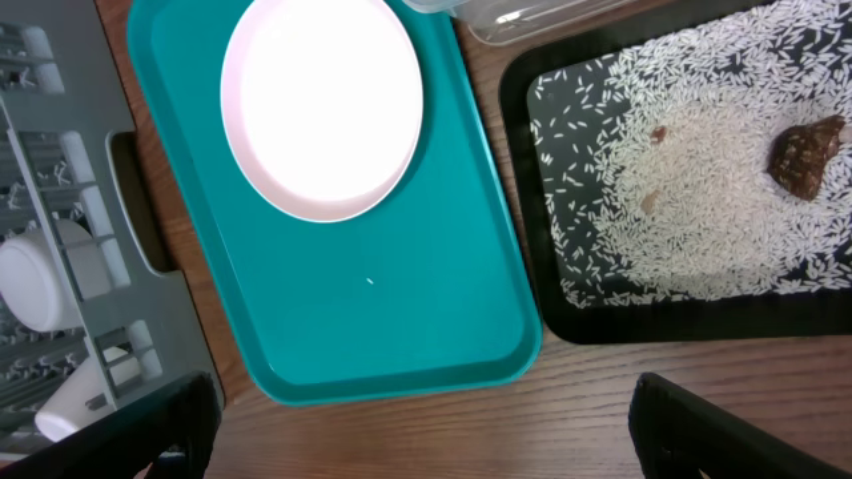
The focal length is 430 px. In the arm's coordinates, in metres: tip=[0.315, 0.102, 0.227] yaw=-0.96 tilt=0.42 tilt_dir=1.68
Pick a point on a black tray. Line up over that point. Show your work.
Black tray: pixel (770, 314)
Spot straight below the gripper: (543, 216)
Offset right in the picture ≈ 0.139 m
Offset up in the picture ≈ -0.049 m
Picture right, in the arm's axes = (cos(yaw), sin(yaw)) = (cos(-0.96), sin(-0.96)) = (0.574, -0.819)
Picture up, in the arm's axes = (-sin(yaw), cos(yaw)) = (0.819, 0.574)
Move = offset right × picture right + offset up × picture up = 0.139 × (0.574, -0.819) + (-0.049) × (0.819, 0.574) = (0.040, -0.142) m
Goal = tip + move = (0.315, 0.102) + (0.040, -0.142) = (0.355, -0.040) m
Distance to move = √(0.040² + (-0.142)²) = 0.148 m
Already lined up (within 0.02 m)? 0.148 ≥ 0.02, so no
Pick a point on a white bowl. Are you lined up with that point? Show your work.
White bowl: pixel (321, 71)
Spot straight below the gripper: (543, 216)
Offset right in the picture ≈ -0.178 m
Offset up in the picture ≈ 0.106 m
Picture right, in the arm's axes = (cos(yaw), sin(yaw)) = (cos(-0.96), sin(-0.96)) = (0.574, -0.819)
Picture up, in the arm's axes = (-sin(yaw), cos(yaw)) = (0.819, 0.574)
Move = offset right × picture right + offset up × picture up = -0.178 × (0.574, -0.819) + 0.106 × (0.819, 0.574) = (-0.015, 0.207) m
Goal = tip + move = (0.315, 0.102) + (-0.015, 0.207) = (0.300, 0.309) m
Distance to move = √((-0.015)² + 0.207²) = 0.208 m
Lined up (within 0.02 m)? 0.208 ≥ 0.02, so no
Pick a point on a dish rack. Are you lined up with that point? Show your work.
Dish rack: pixel (69, 180)
Spot straight below the gripper: (543, 216)
Offset right in the picture ≈ -0.412 m
Offset up in the picture ≈ 0.016 m
Picture right, in the arm's axes = (cos(yaw), sin(yaw)) = (cos(-0.96), sin(-0.96)) = (0.574, -0.819)
Picture up, in the arm's axes = (-sin(yaw), cos(yaw)) = (0.819, 0.574)
Move = offset right × picture right + offset up × picture up = -0.412 × (0.574, -0.819) + 0.016 × (0.819, 0.574) = (-0.223, 0.347) m
Goal = tip + move = (0.315, 0.102) + (-0.223, 0.347) = (0.092, 0.449) m
Distance to move = √((-0.223)² + 0.347²) = 0.412 m
Lined up (within 0.02 m)? 0.412 ≥ 0.02, so no
